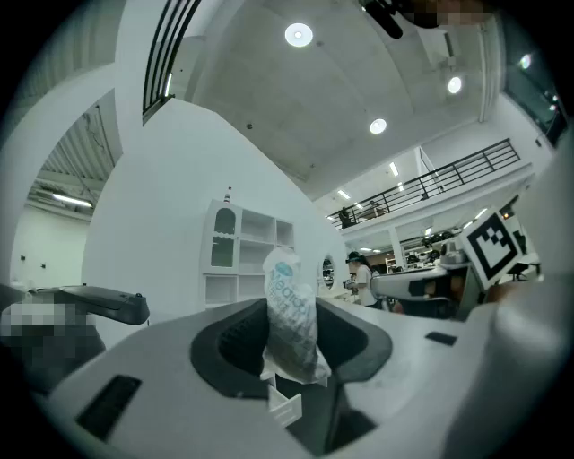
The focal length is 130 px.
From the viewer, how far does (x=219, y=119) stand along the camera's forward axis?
1687mm

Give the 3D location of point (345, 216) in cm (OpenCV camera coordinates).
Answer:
(225.1, -56.2, 521.0)

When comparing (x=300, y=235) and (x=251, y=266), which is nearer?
(x=251, y=266)

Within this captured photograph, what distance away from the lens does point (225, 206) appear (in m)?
1.188

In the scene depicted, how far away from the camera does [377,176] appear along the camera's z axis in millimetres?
5434

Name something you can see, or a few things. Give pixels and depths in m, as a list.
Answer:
- wrapper [291,316]: 0.084 m

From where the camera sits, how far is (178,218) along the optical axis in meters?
1.073

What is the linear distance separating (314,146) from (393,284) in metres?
5.729

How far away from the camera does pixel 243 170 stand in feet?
5.734

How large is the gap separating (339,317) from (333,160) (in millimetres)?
6311

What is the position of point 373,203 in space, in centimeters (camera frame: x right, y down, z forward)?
(302.1, -99.2, 438.9)

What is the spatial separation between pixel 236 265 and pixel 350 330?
46.42 inches

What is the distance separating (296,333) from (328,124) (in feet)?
18.213

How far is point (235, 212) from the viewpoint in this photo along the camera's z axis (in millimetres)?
1240

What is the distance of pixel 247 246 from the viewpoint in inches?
58.42

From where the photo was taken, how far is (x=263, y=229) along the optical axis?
1685 millimetres
